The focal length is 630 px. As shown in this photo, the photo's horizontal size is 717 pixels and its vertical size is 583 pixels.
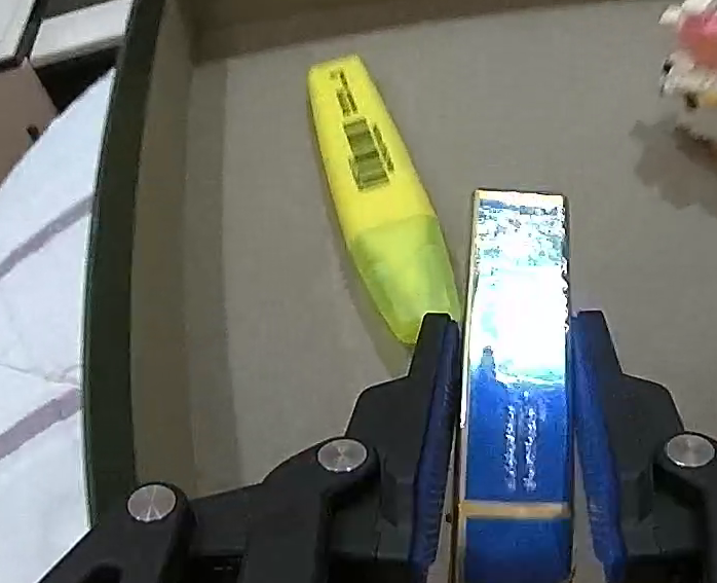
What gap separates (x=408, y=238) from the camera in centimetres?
16.7

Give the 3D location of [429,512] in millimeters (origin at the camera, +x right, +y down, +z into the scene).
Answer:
(8, 29, 80)

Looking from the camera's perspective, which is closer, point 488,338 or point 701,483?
point 701,483

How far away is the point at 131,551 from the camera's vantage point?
0.07 meters

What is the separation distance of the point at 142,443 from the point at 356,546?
3.13 inches

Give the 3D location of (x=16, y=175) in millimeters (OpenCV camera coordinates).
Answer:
(-140, -38, 226)

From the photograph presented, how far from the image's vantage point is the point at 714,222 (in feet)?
0.57

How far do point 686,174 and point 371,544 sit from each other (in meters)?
0.17

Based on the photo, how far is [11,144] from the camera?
32.88 inches

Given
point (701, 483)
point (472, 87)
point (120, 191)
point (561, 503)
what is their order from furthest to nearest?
point (472, 87), point (120, 191), point (561, 503), point (701, 483)

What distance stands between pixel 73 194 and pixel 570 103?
7.12 inches

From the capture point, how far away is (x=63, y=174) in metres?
0.22

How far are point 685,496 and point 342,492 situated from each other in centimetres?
4.2

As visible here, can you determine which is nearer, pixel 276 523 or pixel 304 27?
pixel 276 523

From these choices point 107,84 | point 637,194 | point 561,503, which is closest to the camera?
point 561,503

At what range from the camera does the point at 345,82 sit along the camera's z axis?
0.656 feet

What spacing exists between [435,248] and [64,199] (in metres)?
0.14

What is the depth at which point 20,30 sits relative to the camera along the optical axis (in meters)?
0.71

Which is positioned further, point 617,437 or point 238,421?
point 238,421

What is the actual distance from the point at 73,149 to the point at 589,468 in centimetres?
21.4

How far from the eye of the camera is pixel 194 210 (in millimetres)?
199

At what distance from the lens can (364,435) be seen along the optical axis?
0.09m

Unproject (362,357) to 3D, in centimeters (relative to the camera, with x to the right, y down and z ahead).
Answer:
(0.1, 1.8, 17.3)
